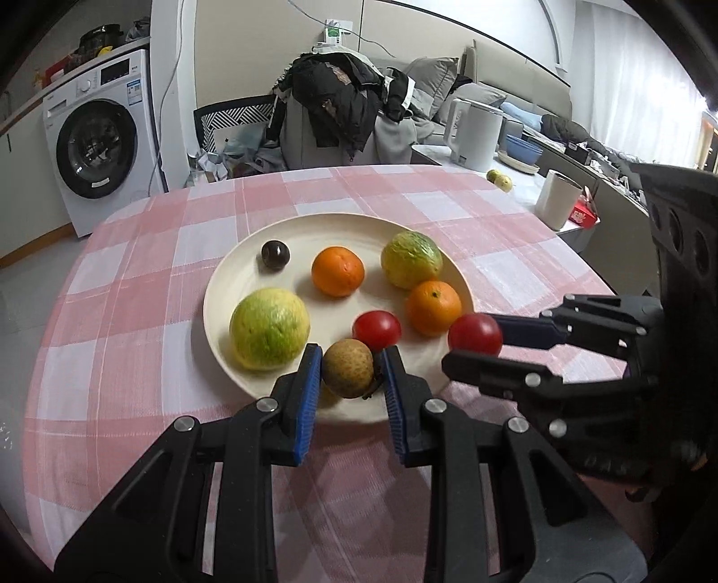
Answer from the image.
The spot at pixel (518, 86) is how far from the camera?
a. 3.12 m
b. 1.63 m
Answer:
b. 1.63 m
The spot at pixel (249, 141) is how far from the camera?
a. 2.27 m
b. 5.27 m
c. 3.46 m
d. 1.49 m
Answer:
d. 1.49 m
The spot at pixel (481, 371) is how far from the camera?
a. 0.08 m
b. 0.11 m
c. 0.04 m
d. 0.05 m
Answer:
b. 0.11 m
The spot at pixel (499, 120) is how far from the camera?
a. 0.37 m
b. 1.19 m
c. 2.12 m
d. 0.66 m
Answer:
d. 0.66 m
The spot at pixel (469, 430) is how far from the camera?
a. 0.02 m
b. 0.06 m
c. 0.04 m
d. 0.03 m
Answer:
b. 0.06 m
